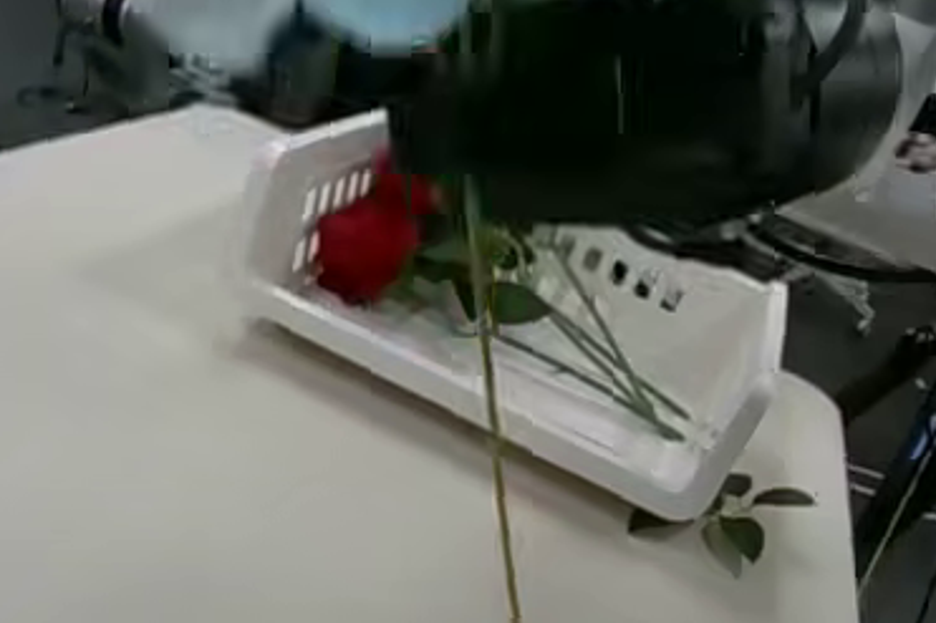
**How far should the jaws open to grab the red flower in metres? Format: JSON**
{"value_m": 0.081}

